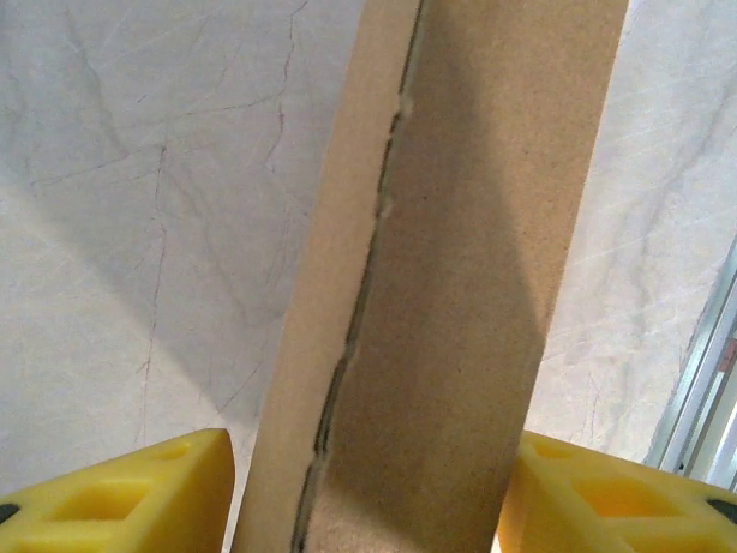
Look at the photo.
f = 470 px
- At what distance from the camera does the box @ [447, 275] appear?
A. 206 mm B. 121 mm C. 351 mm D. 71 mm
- D
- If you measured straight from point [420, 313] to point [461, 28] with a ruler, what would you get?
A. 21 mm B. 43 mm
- B
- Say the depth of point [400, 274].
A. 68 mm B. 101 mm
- A
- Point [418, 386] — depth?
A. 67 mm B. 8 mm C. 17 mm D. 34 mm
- A
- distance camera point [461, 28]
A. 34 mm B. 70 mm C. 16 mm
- B
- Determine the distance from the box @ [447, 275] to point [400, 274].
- 8 mm.
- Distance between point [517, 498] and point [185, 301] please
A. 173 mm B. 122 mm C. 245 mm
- A
